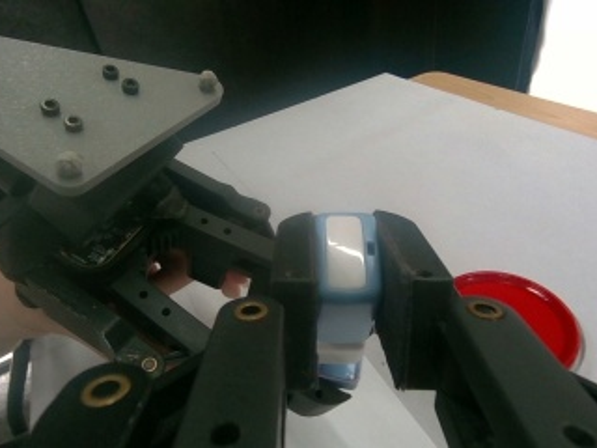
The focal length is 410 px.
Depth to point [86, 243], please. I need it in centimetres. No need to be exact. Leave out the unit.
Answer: 13
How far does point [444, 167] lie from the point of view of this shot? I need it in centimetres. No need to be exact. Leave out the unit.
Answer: 38
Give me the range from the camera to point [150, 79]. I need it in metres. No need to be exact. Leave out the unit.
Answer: 0.12
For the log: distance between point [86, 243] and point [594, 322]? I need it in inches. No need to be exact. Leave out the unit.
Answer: 10
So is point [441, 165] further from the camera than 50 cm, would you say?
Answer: No.
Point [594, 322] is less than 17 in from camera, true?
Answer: Yes.
